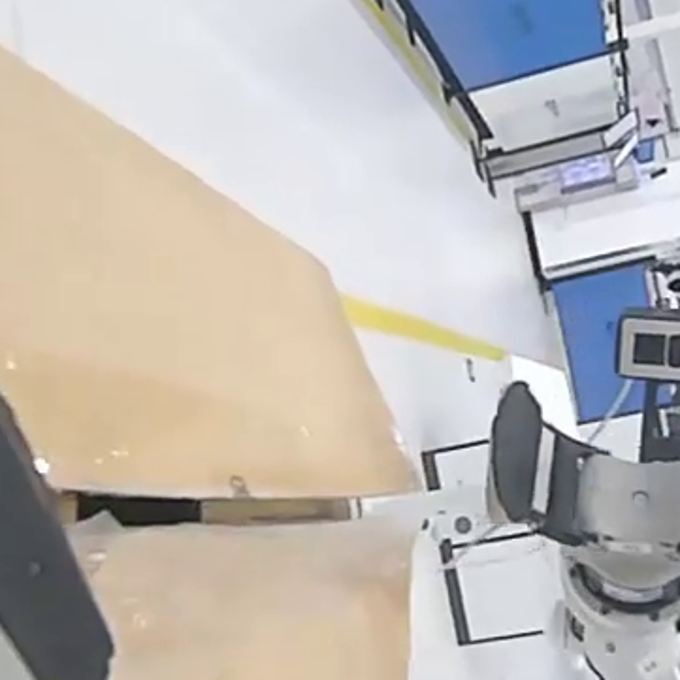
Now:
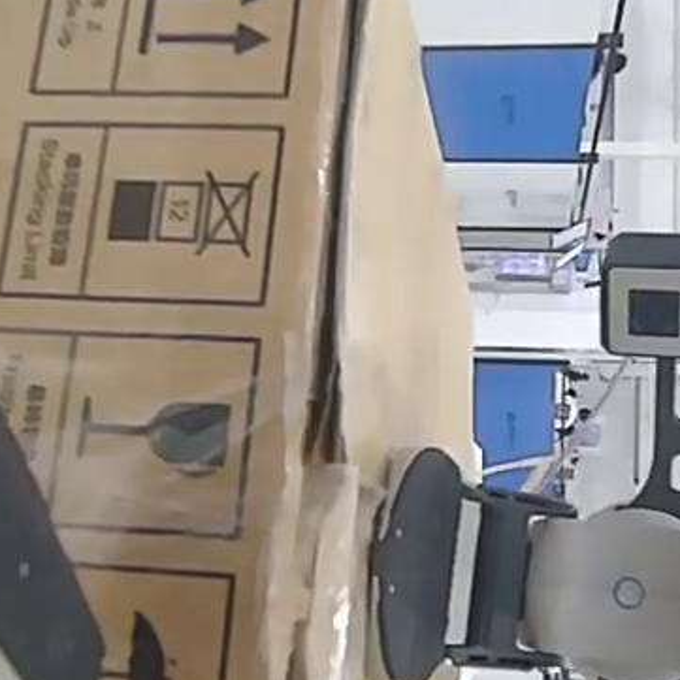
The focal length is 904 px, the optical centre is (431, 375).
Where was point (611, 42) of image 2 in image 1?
out of view
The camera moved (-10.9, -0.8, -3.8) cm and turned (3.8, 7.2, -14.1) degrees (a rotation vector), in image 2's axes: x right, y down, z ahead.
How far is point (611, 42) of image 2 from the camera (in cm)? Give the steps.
Same point in image 1: out of view, so can't triangulate
Estimated depth: about 376.0 cm
